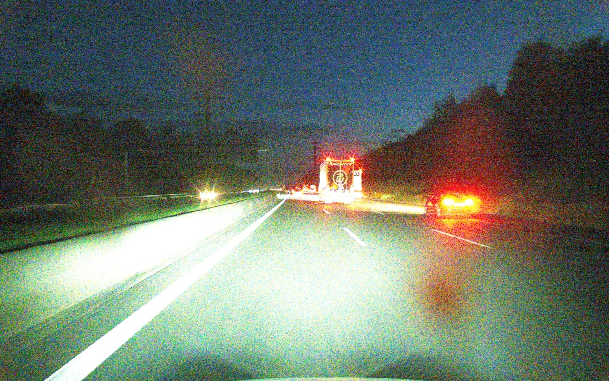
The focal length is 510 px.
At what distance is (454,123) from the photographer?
253 feet

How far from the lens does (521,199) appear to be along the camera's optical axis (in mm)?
32646

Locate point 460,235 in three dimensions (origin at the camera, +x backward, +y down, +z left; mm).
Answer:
(-17964, 1588, -5292)

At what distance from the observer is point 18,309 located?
5471 millimetres

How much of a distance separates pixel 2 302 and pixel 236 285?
3630mm

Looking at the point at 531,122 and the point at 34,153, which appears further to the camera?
the point at 34,153

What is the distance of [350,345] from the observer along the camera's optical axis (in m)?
5.07

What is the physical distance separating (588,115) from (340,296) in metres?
37.9

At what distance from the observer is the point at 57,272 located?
645 centimetres

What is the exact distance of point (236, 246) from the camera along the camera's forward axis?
1383cm

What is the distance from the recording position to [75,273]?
278 inches

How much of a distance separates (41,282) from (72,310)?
57 centimetres

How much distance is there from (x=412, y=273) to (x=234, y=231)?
9954 millimetres

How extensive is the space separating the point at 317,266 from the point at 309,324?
4512mm

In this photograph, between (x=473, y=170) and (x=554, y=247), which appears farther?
(x=473, y=170)

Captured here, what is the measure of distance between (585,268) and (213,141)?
71.6m

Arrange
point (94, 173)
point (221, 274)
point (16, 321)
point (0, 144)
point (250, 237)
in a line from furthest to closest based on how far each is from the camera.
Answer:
1. point (94, 173)
2. point (0, 144)
3. point (250, 237)
4. point (221, 274)
5. point (16, 321)

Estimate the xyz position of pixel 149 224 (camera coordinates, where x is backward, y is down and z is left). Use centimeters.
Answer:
(-1061, 72, 332)

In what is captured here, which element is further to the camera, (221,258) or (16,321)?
(221,258)

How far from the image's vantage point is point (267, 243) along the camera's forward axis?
47.9 ft

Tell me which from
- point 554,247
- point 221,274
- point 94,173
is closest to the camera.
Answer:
point 221,274

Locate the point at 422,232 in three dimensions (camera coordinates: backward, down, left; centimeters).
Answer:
(-1906, 159, -420)

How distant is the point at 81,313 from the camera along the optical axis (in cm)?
637
